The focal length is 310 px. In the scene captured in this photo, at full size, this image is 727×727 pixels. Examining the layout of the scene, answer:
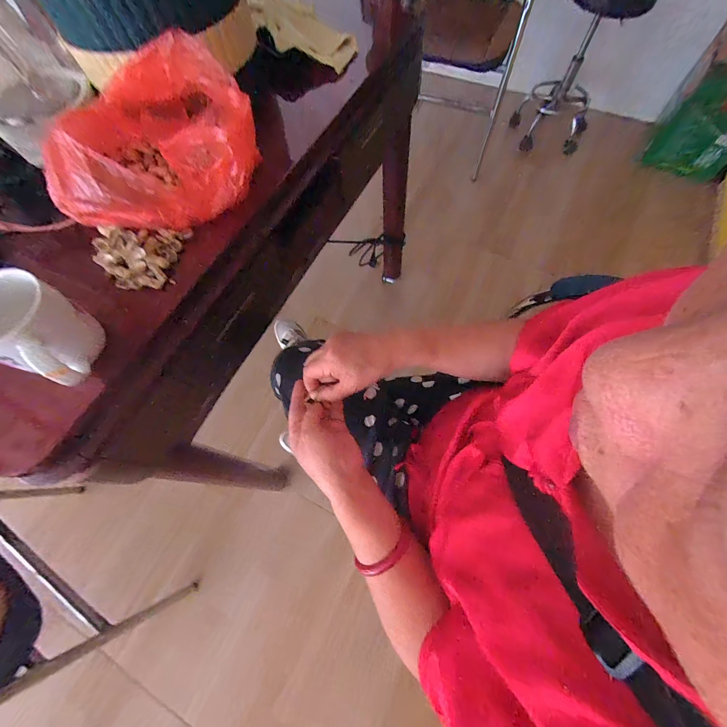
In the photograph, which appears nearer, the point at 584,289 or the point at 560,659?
the point at 560,659

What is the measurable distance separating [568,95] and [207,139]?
1.861m

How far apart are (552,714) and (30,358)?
1.399 ft

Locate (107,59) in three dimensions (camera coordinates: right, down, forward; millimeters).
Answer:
(-303, -360, 371)

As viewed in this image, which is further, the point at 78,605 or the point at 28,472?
the point at 78,605

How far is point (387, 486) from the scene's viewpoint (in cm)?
41.9

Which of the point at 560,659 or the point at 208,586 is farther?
the point at 208,586

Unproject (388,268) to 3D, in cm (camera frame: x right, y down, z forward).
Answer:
(9.9, -37.5, 122.8)

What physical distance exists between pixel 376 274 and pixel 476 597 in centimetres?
113.9

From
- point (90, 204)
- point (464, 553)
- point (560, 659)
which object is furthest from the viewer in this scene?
point (90, 204)

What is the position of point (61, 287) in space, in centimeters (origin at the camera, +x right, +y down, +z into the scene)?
(-44.7, -11.2, 46.4)

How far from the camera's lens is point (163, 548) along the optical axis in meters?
0.930

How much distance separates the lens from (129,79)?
37.4 centimetres

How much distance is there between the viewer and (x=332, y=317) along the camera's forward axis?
4.269ft

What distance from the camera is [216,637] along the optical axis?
2.803 feet

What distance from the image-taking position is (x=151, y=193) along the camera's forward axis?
0.354 meters

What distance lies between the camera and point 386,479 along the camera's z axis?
424 millimetres

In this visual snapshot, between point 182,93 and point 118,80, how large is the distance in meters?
0.070

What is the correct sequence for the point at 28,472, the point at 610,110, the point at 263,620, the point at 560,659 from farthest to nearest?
the point at 610,110 > the point at 263,620 > the point at 28,472 > the point at 560,659

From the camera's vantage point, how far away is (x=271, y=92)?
0.542 m

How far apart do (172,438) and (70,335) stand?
0.627 ft

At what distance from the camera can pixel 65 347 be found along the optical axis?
11.42 inches

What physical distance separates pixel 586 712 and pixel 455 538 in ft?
0.440
